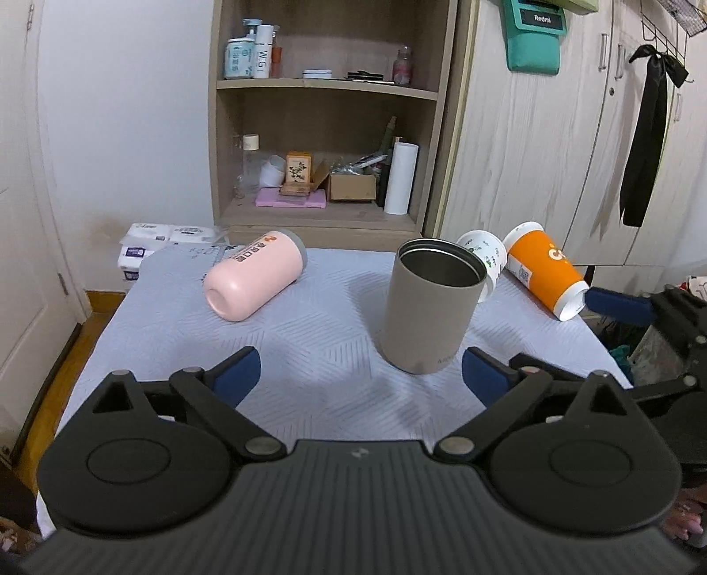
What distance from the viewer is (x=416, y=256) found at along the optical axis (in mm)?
278

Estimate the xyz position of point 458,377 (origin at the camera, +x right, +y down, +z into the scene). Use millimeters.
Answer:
(93, 97, 284)

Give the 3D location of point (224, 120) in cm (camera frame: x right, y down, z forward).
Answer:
(-29.8, -34.0, 63.6)

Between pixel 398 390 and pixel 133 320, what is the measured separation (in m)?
0.28

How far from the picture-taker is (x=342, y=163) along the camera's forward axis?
0.91 metres

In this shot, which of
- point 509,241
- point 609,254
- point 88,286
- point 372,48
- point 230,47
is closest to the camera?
point 509,241

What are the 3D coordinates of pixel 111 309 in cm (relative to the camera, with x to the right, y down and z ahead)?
(-112.2, 16.7, 118.5)

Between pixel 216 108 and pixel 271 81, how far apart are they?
126mm

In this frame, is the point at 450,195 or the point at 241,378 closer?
the point at 241,378

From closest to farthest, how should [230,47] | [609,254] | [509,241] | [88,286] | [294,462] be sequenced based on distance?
[294,462], [509,241], [230,47], [609,254], [88,286]

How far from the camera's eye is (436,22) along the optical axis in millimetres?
561

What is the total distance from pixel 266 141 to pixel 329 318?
0.71 meters

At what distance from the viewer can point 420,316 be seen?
24.6 centimetres

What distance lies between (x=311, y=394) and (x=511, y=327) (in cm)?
24.1

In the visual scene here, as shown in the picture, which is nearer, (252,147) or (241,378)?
(241,378)

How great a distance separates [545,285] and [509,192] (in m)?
0.36

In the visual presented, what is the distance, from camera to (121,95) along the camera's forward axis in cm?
75.5

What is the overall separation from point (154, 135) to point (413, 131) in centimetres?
81.1

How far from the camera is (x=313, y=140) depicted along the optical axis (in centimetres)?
88.2

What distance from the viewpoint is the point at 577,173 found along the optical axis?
2.137 feet

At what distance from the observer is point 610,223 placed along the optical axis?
0.74 meters

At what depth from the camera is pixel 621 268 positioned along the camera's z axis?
2.839 feet

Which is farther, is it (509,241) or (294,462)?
(509,241)
